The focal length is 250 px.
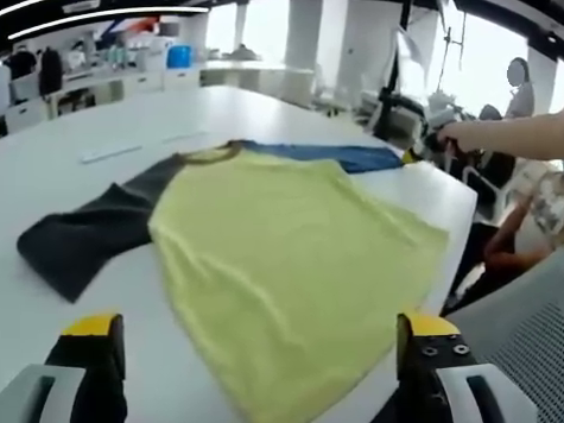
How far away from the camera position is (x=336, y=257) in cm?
27.4

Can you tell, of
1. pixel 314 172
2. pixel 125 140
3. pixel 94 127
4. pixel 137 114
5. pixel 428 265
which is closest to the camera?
pixel 428 265

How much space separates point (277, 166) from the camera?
426mm

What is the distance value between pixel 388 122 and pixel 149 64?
2.171 meters

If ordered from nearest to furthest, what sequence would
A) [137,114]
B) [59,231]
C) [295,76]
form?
[59,231] < [137,114] < [295,76]

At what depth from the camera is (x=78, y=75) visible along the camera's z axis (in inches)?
117.14

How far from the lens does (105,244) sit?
0.741ft

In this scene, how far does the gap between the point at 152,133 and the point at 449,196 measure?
68.5 centimetres

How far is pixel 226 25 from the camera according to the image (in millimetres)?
4855

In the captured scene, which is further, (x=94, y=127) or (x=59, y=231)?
(x=94, y=127)

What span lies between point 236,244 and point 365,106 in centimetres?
246.5

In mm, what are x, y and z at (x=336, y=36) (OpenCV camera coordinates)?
(1062, -3132, 3681)

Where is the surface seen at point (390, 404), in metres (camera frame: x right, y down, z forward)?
(0.091, 0.152, 0.143)

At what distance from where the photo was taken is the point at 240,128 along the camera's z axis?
590 millimetres

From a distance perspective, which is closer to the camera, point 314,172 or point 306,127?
point 314,172

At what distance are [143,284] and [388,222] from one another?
31.8 centimetres

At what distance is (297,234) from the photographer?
0.296 m

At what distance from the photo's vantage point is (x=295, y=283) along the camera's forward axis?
0.237m

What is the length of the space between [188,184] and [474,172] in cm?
157.9

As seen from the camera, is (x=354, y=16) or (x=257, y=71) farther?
(x=354, y=16)

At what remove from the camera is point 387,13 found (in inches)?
131.52

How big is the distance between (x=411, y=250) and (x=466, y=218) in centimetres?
21.9

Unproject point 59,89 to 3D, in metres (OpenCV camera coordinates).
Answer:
(-1.855, -1.054, 1.320)
